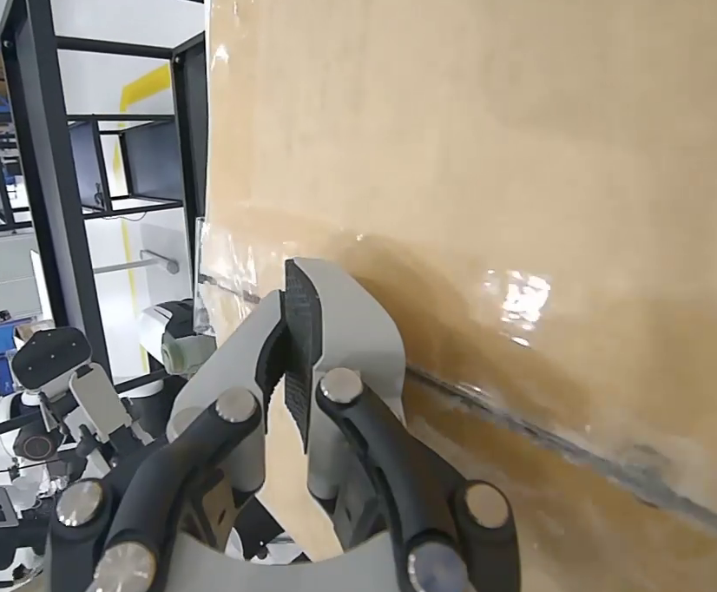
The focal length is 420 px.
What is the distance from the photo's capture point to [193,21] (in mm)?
1446

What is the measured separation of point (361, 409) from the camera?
0.08m

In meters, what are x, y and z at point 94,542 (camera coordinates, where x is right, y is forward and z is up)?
(-0.040, 0.059, -0.038)

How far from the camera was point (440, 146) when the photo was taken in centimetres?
9.8

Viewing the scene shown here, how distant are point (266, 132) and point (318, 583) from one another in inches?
4.80

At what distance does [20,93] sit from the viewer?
0.63 m

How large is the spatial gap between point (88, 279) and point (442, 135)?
567mm

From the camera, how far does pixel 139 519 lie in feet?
0.20

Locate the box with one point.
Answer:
[540, 114]

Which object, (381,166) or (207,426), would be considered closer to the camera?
(207,426)

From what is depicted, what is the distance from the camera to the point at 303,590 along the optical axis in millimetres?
61

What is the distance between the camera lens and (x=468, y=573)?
65 mm

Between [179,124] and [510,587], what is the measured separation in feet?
3.34

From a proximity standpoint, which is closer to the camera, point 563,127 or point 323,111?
point 563,127

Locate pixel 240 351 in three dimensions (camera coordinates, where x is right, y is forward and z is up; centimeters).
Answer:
(-2.9, 9.9, -1.5)

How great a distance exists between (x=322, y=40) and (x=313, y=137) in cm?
2.7

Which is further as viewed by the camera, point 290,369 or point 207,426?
point 290,369

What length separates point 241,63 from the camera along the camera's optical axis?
13.4cm
